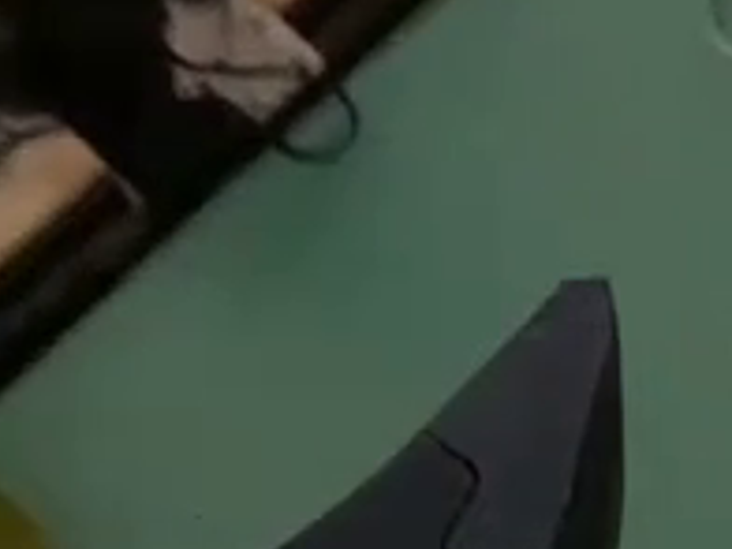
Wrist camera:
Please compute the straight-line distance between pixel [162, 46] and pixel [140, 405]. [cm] Best guess: 16.6 centimetres.
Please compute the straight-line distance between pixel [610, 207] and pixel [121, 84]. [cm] Best guess: 23.4 centimetres.
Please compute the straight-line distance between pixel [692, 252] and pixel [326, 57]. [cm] Best guess: 24.4 centimetres.
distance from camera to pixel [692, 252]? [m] About 0.436 metres.
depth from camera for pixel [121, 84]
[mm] Somewhere near 566 millimetres.
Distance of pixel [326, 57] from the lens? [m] It's roughly 0.610 metres from the lens.
